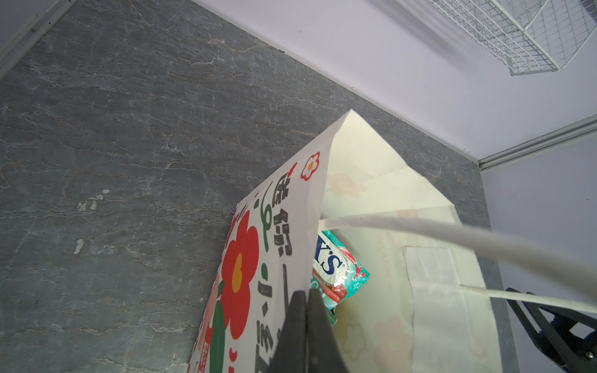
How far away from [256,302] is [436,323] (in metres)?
0.18

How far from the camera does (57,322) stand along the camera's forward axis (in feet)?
0.77

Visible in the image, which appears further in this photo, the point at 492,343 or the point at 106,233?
the point at 106,233

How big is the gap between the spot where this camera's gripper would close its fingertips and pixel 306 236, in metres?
0.03

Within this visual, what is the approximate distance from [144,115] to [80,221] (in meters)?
0.17

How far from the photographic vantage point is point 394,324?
0.727 ft

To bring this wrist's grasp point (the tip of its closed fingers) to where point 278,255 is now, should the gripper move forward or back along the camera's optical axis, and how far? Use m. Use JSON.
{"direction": "forward", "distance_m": 0.020}

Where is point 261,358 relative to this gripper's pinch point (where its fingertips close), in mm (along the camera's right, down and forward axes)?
(-18, 26, 5)

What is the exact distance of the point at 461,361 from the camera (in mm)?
178

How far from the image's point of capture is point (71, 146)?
0.938ft

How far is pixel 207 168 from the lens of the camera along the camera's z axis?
0.35 meters

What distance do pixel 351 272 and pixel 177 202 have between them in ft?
0.88

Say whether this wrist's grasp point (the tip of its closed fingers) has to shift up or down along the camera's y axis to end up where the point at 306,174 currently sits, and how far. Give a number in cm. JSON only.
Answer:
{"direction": "up", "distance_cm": 5.6}

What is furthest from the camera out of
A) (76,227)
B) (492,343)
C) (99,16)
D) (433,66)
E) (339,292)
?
(433,66)

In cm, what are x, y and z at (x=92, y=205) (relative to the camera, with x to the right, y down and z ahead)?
(-27.7, 2.7, 27.7)

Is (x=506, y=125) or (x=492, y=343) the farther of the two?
(x=506, y=125)

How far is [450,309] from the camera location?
19.5 cm

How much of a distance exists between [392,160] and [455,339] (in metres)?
0.16

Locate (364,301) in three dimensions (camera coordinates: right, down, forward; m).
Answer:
(0.074, 0.131, 0.249)

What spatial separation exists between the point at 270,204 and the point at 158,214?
0.25 m

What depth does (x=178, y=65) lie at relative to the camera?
1.269 ft

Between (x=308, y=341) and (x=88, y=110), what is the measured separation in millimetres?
422

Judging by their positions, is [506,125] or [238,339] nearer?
[238,339]

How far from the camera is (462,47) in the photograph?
1.577 feet

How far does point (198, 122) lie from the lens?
370 millimetres

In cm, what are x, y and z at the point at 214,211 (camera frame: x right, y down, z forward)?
(-14.1, 4.2, 33.7)

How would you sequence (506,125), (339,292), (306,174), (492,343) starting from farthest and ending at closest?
(506,125) > (339,292) > (492,343) > (306,174)
